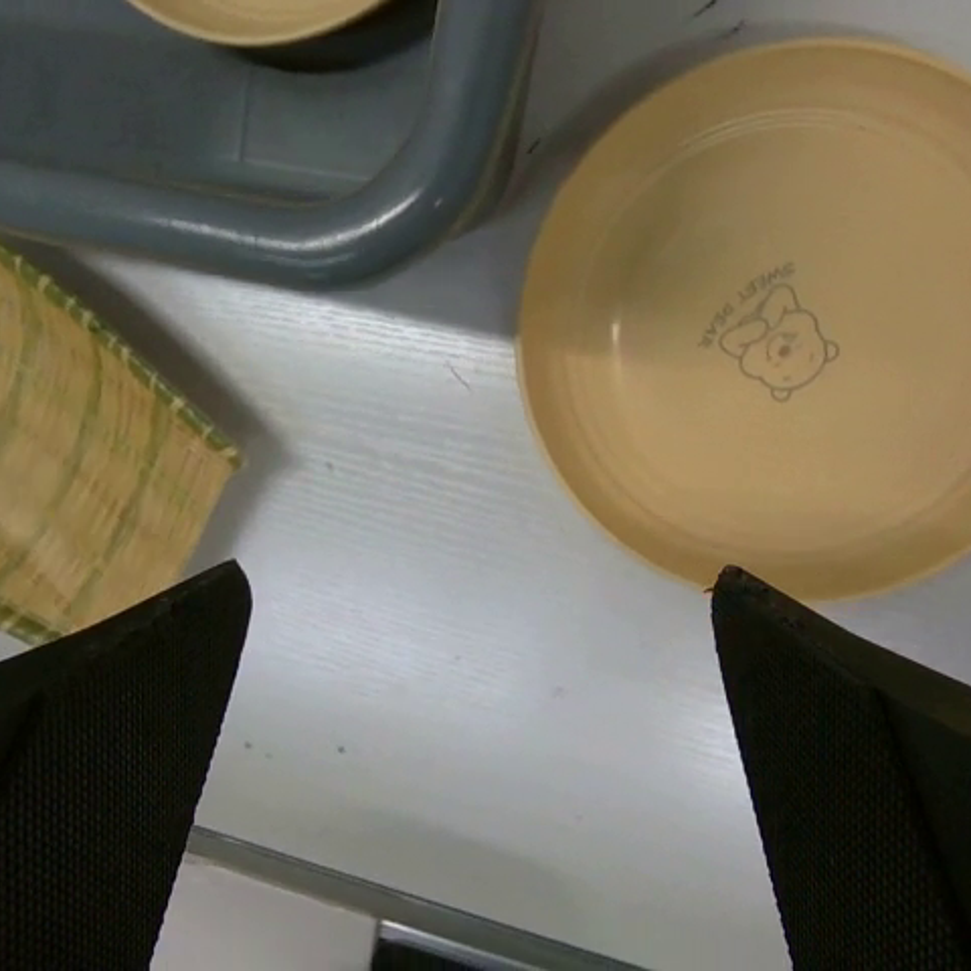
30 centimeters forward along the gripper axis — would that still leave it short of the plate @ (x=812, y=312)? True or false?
False
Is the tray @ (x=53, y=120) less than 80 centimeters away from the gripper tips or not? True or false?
True
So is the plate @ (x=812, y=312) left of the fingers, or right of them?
Right!
